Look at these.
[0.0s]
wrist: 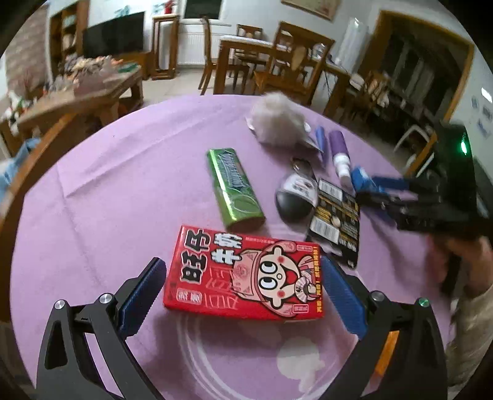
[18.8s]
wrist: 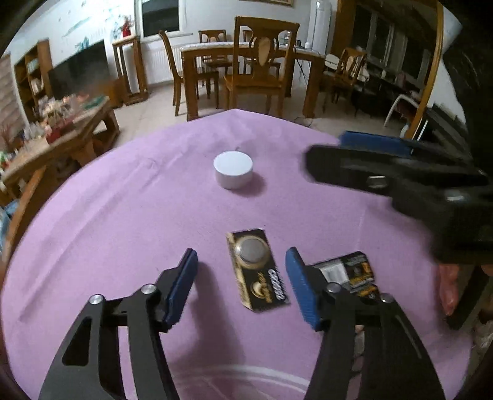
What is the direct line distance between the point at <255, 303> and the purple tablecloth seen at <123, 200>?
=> Straight line: 0.157 m.
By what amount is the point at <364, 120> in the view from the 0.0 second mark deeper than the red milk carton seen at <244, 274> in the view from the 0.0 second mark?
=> 2.301 m farther.
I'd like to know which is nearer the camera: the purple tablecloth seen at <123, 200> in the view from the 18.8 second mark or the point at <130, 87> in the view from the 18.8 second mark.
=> Should be the purple tablecloth seen at <123, 200> in the view from the 18.8 second mark.
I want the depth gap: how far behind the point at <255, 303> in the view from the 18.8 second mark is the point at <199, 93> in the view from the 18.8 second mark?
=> 2.232 m, approximately.
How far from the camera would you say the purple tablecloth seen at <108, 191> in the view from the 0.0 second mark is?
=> It's 0.147 m away.
